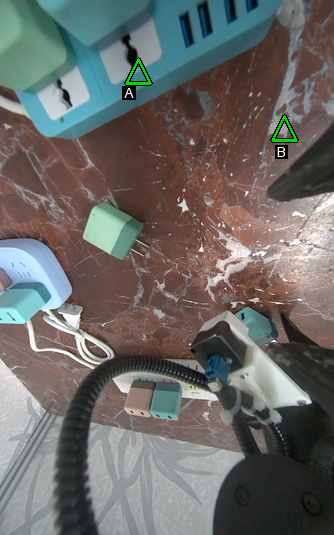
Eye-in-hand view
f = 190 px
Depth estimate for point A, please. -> 4.6 in
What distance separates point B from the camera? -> 5.6 in
